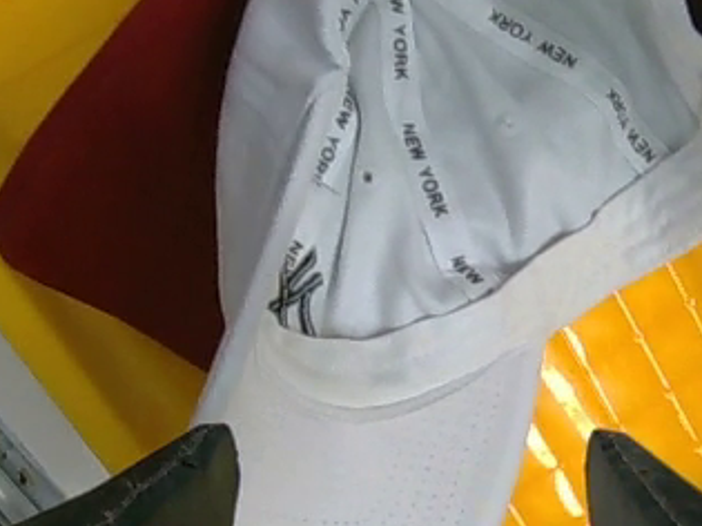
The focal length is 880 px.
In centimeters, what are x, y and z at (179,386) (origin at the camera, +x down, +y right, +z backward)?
(4.3, -5.9, -30.8)

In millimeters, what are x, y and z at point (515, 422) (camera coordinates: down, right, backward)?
(56, 58, -303)

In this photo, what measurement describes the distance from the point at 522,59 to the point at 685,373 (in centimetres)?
14.0

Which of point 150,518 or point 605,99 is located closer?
point 150,518

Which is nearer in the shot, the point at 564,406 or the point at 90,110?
the point at 90,110

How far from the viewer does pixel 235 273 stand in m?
0.21

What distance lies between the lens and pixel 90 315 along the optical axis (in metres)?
0.28

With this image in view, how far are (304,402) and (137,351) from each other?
0.219ft

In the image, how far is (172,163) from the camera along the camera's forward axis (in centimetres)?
23.2

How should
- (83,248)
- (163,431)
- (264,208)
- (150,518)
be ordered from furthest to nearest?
(163,431)
(83,248)
(264,208)
(150,518)

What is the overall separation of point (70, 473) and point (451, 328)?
150mm

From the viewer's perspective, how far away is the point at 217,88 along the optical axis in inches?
8.65

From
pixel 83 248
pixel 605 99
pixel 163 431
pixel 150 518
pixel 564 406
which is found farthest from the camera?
pixel 564 406

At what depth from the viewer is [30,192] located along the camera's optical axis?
0.722 ft

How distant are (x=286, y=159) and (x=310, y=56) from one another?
0.02 metres

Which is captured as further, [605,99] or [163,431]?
[605,99]

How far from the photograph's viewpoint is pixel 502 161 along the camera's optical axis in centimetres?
30.2

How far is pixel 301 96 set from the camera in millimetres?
193

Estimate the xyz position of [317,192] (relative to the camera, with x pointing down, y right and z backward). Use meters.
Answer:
(-0.022, -0.010, -0.284)

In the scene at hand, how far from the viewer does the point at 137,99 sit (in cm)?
20.7

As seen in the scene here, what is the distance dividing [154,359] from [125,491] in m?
0.20

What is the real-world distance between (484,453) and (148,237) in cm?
13.3

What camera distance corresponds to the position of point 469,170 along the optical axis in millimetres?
303
